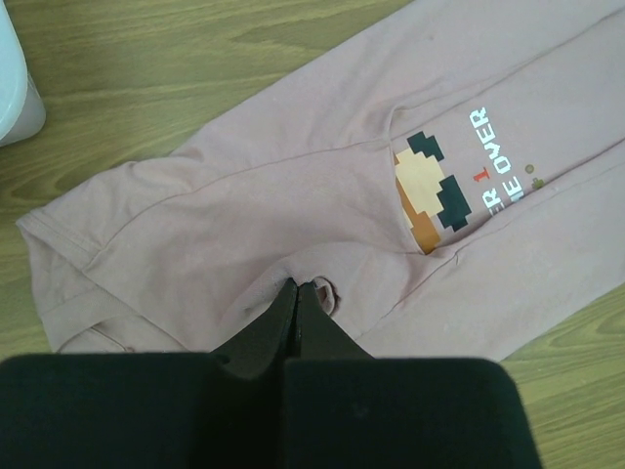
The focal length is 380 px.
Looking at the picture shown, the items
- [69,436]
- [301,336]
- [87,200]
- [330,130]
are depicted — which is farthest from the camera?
[330,130]

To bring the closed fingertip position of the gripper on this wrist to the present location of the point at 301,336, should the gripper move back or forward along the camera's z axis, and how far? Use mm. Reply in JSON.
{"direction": "back", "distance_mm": 60}

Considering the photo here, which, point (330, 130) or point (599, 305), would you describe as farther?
point (599, 305)

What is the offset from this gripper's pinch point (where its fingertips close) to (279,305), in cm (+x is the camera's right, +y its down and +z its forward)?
(-0.4, 0.1, -3.7)

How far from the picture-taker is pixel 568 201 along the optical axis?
31.4 centimetres

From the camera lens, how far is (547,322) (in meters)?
0.32

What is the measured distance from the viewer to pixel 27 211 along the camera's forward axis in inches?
10.06

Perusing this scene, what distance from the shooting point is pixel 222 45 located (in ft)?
0.89

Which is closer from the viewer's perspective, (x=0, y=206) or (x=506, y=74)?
(x=0, y=206)

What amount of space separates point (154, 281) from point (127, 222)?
4.4 cm

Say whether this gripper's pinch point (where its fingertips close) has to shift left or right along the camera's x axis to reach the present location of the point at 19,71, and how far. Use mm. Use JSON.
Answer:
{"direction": "left", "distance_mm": 118}

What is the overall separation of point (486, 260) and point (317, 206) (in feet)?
0.47

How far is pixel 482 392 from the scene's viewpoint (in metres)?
0.03

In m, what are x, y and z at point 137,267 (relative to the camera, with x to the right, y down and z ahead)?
(-0.119, 0.019, 0.254)

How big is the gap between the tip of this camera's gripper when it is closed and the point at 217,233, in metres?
0.14

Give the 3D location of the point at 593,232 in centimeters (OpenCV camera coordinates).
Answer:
(23.5, -0.6, 32.0)

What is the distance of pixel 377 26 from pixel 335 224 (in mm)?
151

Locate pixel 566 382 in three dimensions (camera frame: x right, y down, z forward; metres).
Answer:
(0.216, 0.123, 0.325)

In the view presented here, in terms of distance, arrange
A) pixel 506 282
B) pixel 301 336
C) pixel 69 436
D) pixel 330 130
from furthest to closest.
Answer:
pixel 506 282 → pixel 330 130 → pixel 301 336 → pixel 69 436

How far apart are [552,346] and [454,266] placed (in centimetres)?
11.6

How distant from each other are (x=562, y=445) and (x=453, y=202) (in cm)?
23.4

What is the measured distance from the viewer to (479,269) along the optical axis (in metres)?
0.30

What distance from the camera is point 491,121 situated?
30.1 centimetres

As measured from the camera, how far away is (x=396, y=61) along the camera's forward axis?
28.6 cm

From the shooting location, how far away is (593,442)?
0.33 m

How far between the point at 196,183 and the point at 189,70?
81 mm

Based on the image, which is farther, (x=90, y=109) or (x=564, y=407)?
(x=564, y=407)
